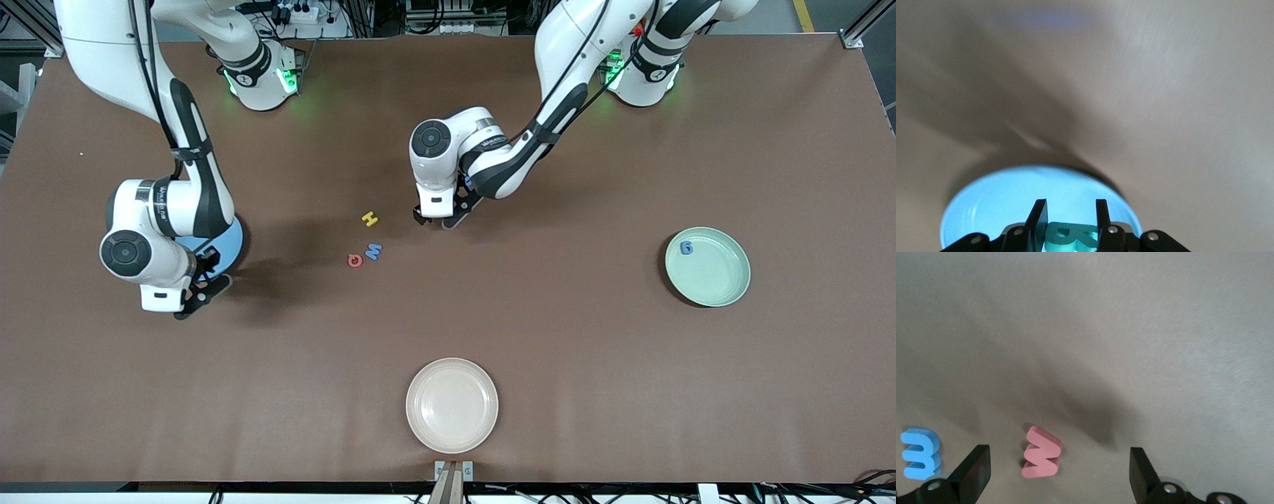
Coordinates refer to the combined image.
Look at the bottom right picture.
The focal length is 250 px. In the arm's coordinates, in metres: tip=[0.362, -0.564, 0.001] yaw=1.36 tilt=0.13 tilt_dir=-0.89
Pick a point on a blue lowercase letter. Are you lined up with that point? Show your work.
Blue lowercase letter: at (921, 454)
Where the gripper would land: (1062, 453)
Offset right in the image ≈ -0.099 m
Offset up in the image ≈ -0.001 m
Image right, in the arm's axes = (cos(yaw), sin(yaw)) = (cos(1.36), sin(1.36)) = (0.209, 0.978)
Image up, in the arm's axes = (-sin(yaw), cos(yaw)) = (-0.978, 0.209)
Move = offset right * image right + offset up * image up = -0.099 * (0.209, 0.978) + (-0.001) * (-0.978, 0.209) = (-0.020, -0.097) m
Goal = tip + move = (0.362, -0.564) + (-0.020, -0.097) = (0.342, -0.661) m
Length of the move = sqrt((-0.020)^2 + (-0.097)^2) = 0.099 m
Lined up (within 0.02 m)? 0.099 >= 0.02, so no
